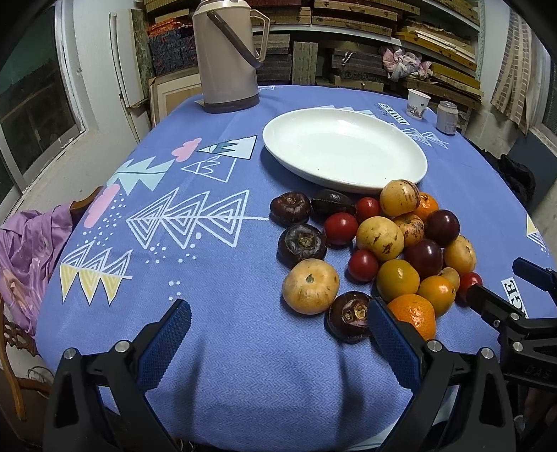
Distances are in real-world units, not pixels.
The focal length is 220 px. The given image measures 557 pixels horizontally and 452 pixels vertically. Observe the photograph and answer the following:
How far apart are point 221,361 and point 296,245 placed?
11.5 cm

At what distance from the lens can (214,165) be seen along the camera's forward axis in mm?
319

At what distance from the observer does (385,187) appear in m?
0.200

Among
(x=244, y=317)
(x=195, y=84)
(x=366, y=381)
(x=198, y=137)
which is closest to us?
(x=366, y=381)

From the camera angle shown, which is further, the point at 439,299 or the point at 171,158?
the point at 171,158

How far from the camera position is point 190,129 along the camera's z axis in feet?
1.436

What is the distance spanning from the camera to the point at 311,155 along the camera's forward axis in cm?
31.1

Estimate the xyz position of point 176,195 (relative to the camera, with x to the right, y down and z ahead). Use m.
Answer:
(-0.138, -0.042, 0.273)

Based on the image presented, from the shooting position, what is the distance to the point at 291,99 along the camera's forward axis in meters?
0.543

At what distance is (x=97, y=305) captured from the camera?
16.2 centimetres

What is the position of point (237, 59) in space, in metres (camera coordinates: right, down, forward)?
(-0.098, -0.403, 0.405)

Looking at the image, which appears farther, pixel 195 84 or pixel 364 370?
pixel 195 84

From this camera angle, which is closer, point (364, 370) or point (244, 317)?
point (364, 370)

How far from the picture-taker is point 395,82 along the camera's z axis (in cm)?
111.5

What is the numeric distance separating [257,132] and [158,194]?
21.9 cm

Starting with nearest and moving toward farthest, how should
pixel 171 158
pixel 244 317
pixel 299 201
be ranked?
pixel 244 317 < pixel 299 201 < pixel 171 158

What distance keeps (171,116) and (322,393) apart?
0.674 m

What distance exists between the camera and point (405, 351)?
0.063 meters

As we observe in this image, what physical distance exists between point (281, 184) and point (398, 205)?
0.148m

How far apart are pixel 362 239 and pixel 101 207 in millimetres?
365

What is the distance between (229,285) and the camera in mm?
184

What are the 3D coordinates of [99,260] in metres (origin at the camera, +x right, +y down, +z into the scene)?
(-0.219, 0.038, 0.198)

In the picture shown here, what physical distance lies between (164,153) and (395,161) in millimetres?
412
